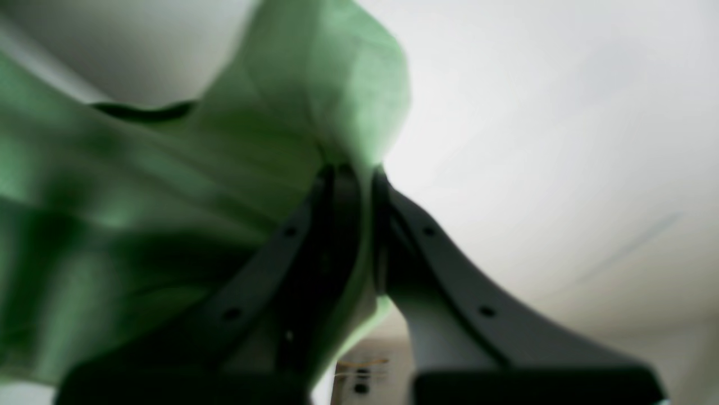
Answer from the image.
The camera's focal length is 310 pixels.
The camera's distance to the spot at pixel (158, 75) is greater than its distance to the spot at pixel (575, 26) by 11.7cm.
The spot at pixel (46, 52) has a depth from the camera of 45.6cm.
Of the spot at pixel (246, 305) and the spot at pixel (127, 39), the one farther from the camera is the spot at pixel (127, 39).
